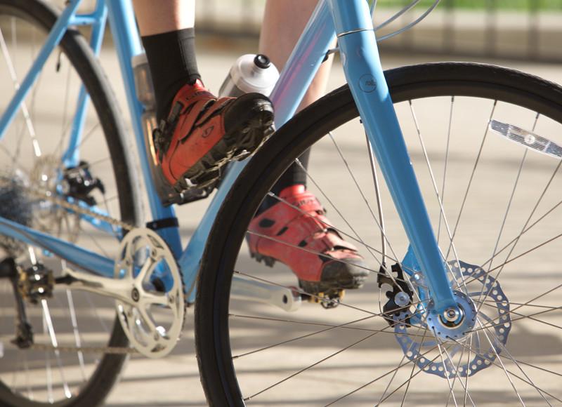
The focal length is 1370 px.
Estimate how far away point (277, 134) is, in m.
1.82
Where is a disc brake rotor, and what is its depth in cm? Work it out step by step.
Position in the image: (463, 336)
Opposite edges: (412, 361), (502, 291)
Size in pixels = √((502 - 412)² + (361 - 291)²) = 114 px
True size ≈ 15.6 cm
Distance = focal length · true size / size in pixels = 1370 · 15.6 / 114 = 187.5 cm
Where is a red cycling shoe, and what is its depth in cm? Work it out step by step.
Position in the image: (206, 139)
Opposite edges: (157, 182), (260, 94)
Size in pixels = √((260 - 157)² + (182 - 94)²) = 135 px
True size ≈ 19.2 cm
Distance = focal length · true size / size in pixels = 1370 · 19.2 / 135 = 194.8 cm
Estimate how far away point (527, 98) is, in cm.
175.4
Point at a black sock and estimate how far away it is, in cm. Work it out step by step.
Position in the image: (171, 65)
Opposite edges: (159, 122), (175, 31)
Size in pixels = √((175 - 159)² + (122 - 31)²) = 92 px
True size ≈ 13.7 cm
Distance = focal length · true size / size in pixels = 1370 · 13.7 / 92 = 204.0 cm
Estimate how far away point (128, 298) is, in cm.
213.1
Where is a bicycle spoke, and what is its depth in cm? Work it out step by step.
Position in the image: (318, 323)
Opposite edges: (228, 315), (416, 335)
Size in pixels = √((416 - 228)² + (335 - 315)²) = 189 px
True size ≈ 27.6 cm
Distance = focal length · true size / size in pixels = 1370 · 27.6 / 189 = 200.1 cm
